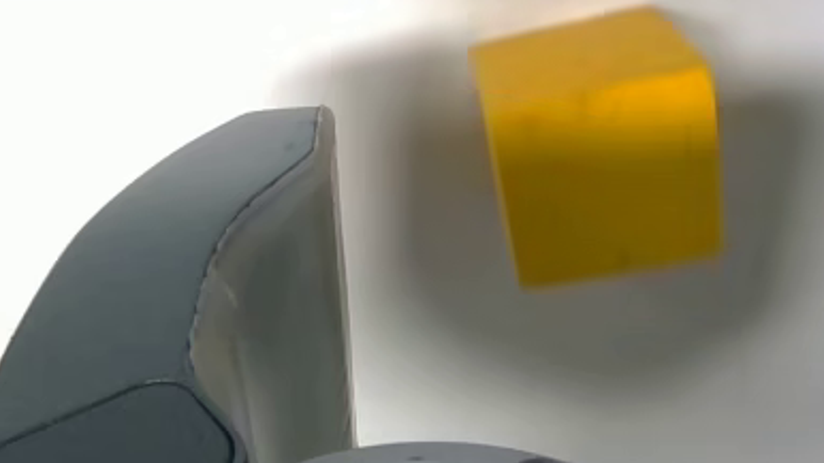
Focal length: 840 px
[INFO] grip width for the yellow cube at pixel 598,107: 4.1 centimetres.
[INFO] the yellow cube at pixel 598,107 camera distance: 15.1 centimetres.
